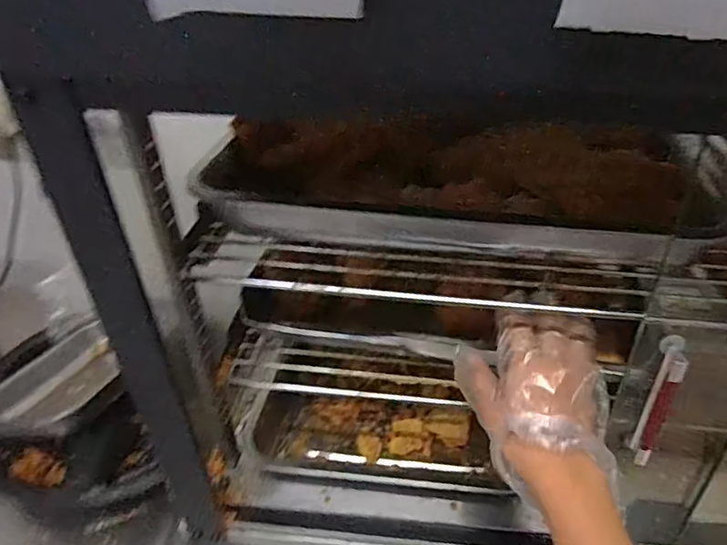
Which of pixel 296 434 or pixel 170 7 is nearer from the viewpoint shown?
pixel 170 7

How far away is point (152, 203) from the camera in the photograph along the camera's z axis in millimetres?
412

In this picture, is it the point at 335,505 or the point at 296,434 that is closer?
the point at 335,505

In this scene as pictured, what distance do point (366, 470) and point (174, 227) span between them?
309 mm

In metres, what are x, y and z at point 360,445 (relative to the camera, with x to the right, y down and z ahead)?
(-0.003, 0.178, 0.589)

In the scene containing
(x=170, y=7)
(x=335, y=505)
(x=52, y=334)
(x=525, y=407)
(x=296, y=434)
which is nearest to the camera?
(x=170, y=7)

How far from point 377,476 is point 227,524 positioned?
14.7 cm

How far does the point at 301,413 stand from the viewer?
24.76 inches

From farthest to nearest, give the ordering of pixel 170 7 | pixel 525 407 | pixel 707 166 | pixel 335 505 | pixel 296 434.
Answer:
pixel 296 434 > pixel 335 505 > pixel 707 166 > pixel 525 407 > pixel 170 7

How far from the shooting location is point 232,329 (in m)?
0.531

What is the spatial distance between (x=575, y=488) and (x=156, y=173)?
0.347m

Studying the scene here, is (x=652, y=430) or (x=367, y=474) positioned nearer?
(x=652, y=430)

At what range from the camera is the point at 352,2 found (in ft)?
0.726

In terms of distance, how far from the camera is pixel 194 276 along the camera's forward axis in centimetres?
45.9

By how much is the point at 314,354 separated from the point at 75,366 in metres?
0.459

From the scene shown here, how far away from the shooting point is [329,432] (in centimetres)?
62.4

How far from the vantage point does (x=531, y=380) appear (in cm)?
37.5

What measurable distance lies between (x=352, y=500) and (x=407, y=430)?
9.1cm

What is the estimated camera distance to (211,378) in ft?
1.737

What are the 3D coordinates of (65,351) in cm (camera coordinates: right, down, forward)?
(-40.9, 11.0, 81.7)

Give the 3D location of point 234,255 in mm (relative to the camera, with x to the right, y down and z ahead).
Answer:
(-103, -13, 466)

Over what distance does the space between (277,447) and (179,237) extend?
26.6cm

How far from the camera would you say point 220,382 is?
542 mm
